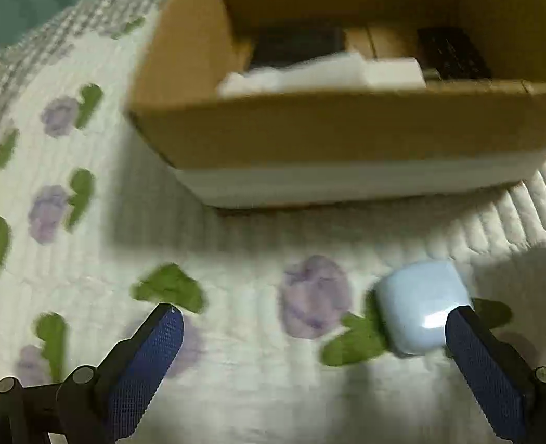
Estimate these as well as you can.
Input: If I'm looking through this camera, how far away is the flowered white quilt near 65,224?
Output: 7.6 in
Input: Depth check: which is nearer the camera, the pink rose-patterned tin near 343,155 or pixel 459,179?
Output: I'd need a view that shows the pink rose-patterned tin, and this one doesn't.
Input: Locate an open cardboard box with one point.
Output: 367,141
